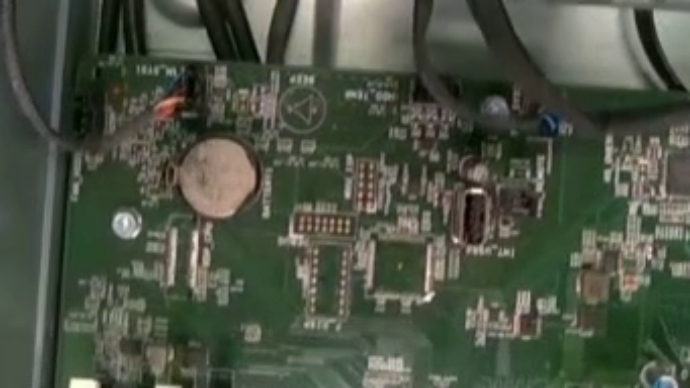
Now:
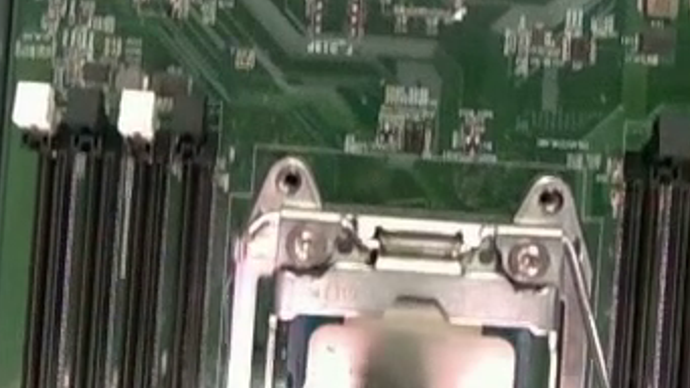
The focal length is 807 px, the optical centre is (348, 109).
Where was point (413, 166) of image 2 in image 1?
out of view
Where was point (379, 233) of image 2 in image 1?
out of view
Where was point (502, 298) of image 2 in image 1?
out of view
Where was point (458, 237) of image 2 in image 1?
out of view
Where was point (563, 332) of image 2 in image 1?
out of view
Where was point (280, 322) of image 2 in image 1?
out of view
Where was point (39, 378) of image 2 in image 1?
out of view
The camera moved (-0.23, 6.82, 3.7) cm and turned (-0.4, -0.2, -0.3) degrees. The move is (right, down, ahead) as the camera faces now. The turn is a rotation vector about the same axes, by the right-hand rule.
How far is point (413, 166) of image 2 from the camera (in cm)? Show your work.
In image 1: out of view, so can't triangulate
Depth by eye ≈ 17.2 cm
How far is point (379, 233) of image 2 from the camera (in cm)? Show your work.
In image 1: out of view, so can't triangulate
Depth by eye ≈ 16.6 cm
